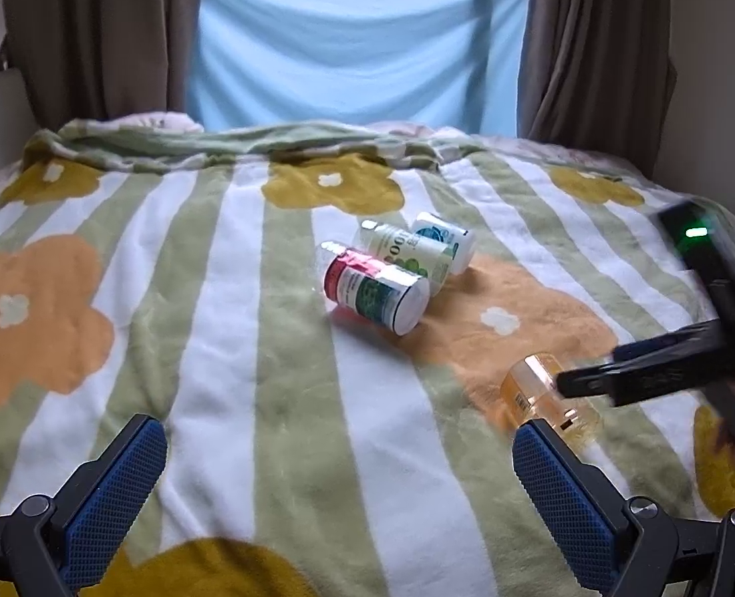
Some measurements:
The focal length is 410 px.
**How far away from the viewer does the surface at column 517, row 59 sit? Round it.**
111 cm.

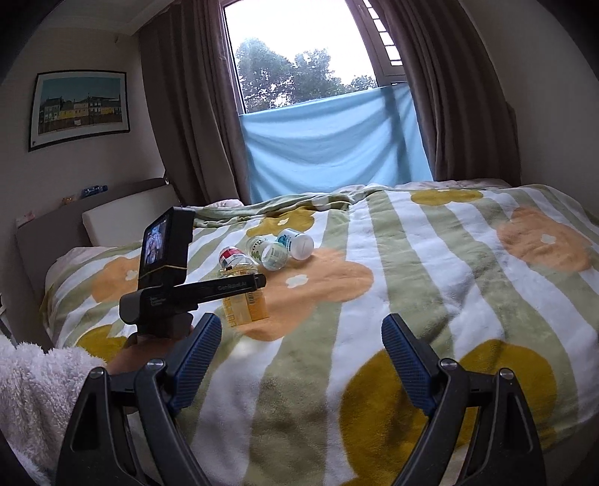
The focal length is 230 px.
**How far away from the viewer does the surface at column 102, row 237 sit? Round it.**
88 cm.

